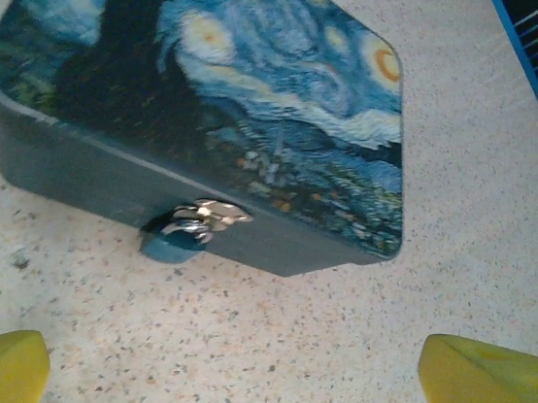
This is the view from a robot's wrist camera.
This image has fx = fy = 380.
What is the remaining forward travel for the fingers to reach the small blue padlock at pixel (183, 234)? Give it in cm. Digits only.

8.2

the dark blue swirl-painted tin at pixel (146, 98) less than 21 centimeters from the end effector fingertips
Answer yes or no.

yes

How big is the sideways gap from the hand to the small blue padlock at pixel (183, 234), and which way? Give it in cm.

2.3 left

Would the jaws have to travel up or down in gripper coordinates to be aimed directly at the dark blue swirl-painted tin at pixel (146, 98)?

up

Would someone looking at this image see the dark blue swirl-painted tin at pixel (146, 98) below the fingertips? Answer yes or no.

no

